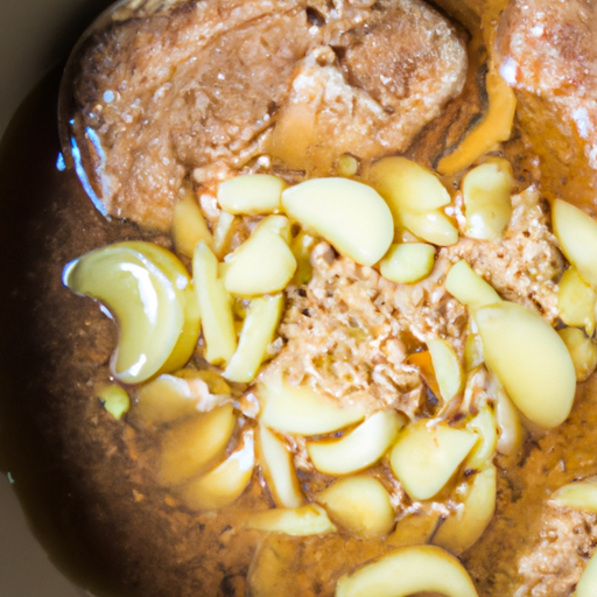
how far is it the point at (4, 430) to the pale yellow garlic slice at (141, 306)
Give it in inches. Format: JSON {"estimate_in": 1.8}
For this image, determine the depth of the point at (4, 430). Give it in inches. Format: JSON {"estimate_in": 8.2}
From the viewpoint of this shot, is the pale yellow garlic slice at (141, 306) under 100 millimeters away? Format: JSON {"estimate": false}
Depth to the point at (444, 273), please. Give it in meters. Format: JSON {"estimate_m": 0.205}
